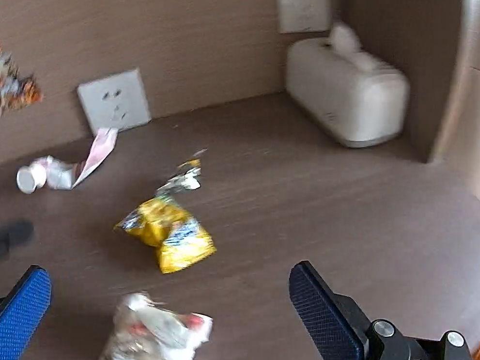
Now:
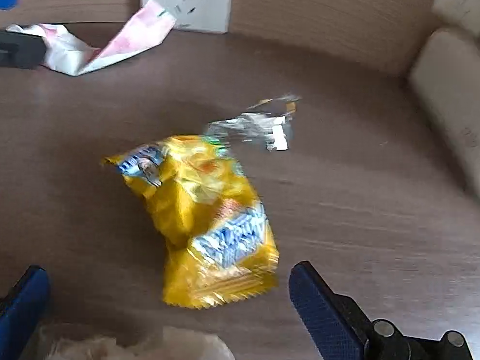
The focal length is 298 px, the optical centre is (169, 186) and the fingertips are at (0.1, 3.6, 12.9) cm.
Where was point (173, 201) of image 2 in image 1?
[151, 231]
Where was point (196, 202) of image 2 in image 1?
[161, 228]
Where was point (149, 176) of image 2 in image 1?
[137, 225]
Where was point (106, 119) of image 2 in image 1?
[103, 209]
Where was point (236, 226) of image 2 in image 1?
[182, 230]
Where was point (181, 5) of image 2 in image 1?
[116, 115]
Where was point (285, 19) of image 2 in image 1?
[184, 93]
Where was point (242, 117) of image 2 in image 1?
[171, 180]
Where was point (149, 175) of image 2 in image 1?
[137, 224]
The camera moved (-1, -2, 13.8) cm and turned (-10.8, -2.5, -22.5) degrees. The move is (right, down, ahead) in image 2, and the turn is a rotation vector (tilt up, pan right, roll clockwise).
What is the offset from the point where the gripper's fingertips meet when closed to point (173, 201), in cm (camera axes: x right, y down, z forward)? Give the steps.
In image 1: (151, 231)
Lens distortion: small
Without the rotation = (151, 231) rotated by (10.8, 2.5, 22.5) degrees = (159, 168)
Parallax in y = 168 − 201 = -33 px
Pixels from centre = 168 − 186 = -18 px
Depth = (focal length × move down − pixels from centre × move ahead) / parallax = (298 × (-2) − (-18) × 13.8) / (-33) = (-596 − (-248.4)) / (-33) = -347.6 / (-33) = 10.5 cm
Right of the camera = (x − centre x) × depth / focal length = (173 − 169) × 10.5 / 298 = 0.1 cm
Down from the camera = (y − centre y) × depth / focal length = (201 − 186) × 10.5 / 298 = 0.5 cm
From the fingertips = (right, down, depth) − fingertips = (0.1, 0.5, 10.5) − (0.1, 3.6, 12.9) = (0.0, -3.1, -2.4) cm
If I closed now, would that point be between the fingertips? no
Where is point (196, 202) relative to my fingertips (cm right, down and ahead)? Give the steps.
In image 1: (161, 228)
Lens distortion: small
Without the rotation = (161, 228) rotated by (10.8, 2.5, 22.5) degrees = (169, 169)
Parallax in y = 169 − 202 = -33 px
Pixels from centre = 169 − 186 = -17 px
Depth = (focal length × move down − pixels from centre × move ahead) / parallax = (298 × (-2) − (-17) × 13.8) / (-33) = (-596 − (-234.6)) / (-33) = -361.4 / (-33) = 11.0 cm
Right of the camera = (x − centre x) × depth / focal length = (196 − 169) × 11.0 / 298 = 1.0 cm
Down from the camera = (y − centre y) × depth / focal length = (202 − 186) × 11.0 / 298 = 0.6 cm
From the fingertips = (right, down, depth) − fingertips = (1.0, 0.6, 11.0) − (0.1, 3.6, 12.9) = (0.9, -3.0, -1.9) cm
If I closed now, would that point be between the fingertips? no
